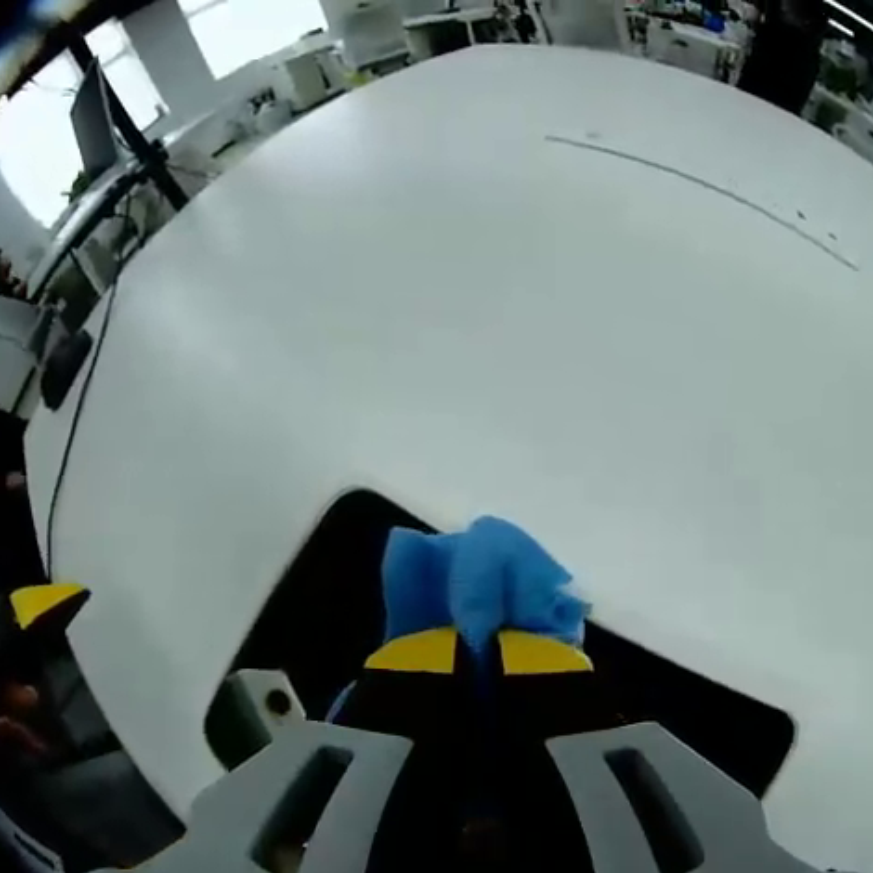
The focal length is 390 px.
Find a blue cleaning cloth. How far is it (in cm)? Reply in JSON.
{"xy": [480, 580], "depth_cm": 11.0}
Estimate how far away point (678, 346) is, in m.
0.17
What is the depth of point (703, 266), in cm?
18.6
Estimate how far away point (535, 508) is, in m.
0.15
